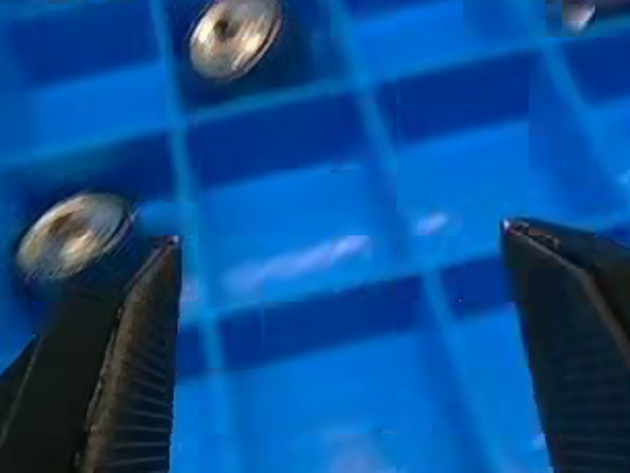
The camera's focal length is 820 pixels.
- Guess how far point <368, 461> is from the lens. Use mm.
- 195 mm.
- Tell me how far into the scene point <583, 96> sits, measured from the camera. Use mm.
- 228 mm.
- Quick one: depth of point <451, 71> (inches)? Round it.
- 8 in.
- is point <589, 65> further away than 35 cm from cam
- Nope.
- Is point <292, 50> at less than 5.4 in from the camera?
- Nope.
